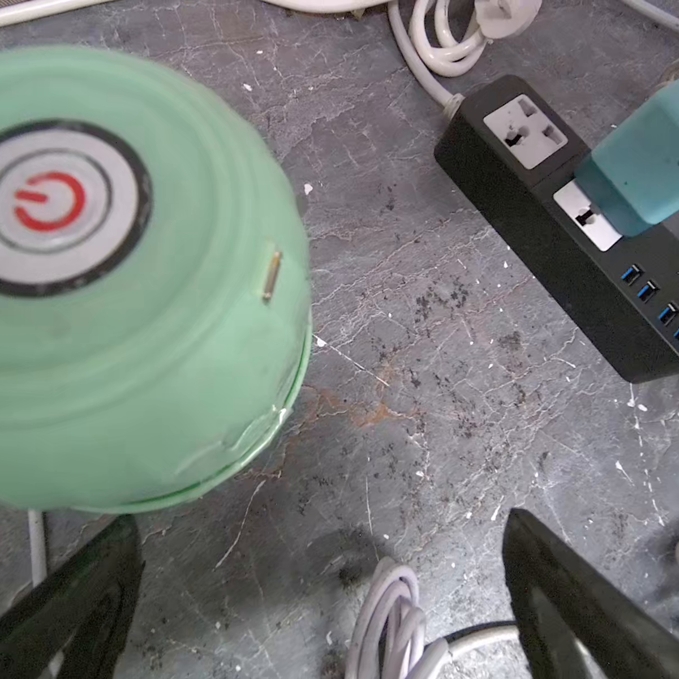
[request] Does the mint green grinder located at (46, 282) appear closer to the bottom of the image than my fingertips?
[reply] No.
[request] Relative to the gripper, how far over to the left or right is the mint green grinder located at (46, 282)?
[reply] 40 mm left.
